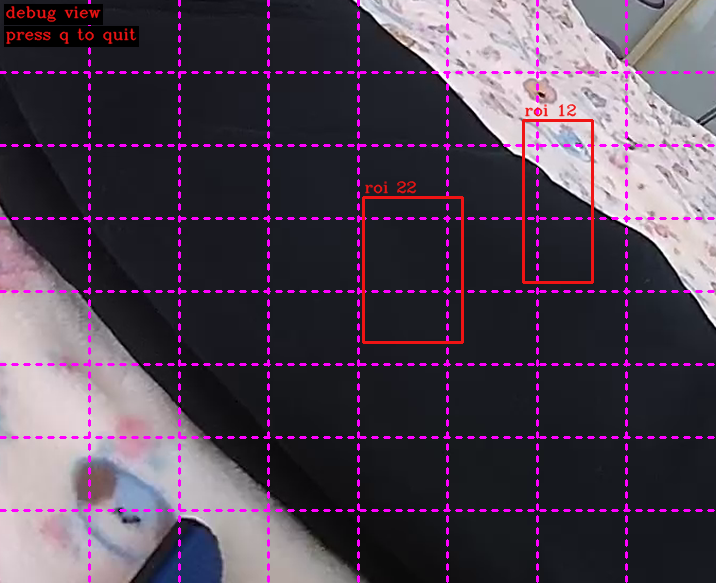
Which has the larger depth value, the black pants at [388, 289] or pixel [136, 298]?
the black pants at [388, 289]
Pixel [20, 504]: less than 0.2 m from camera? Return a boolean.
true
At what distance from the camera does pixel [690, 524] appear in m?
around 0.164 m
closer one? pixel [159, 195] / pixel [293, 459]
pixel [293, 459]
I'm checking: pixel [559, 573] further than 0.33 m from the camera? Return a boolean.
false
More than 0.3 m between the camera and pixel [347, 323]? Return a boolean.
false
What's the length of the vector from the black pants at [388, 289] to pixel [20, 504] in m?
around 0.107 m
